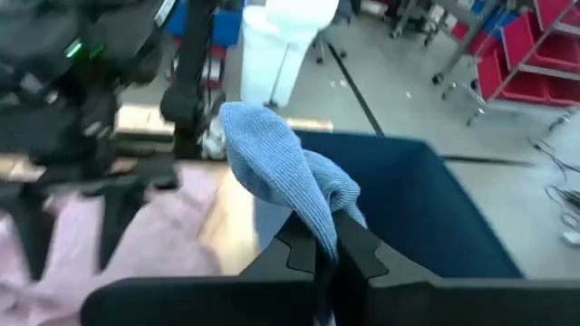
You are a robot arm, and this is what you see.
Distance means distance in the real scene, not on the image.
* **dist the spot at pixel (273, 164) to the spot at pixel (486, 20):** 3.46 m.
* **farther item, the spot at pixel (389, 51) vs the grey-blue sock at (281, 172):** The spot at pixel (389, 51).
* **the spot at pixel (486, 20) distance to camera:** 2.71 m.
* **range to the spot at pixel (565, 22):** 2.14 m.
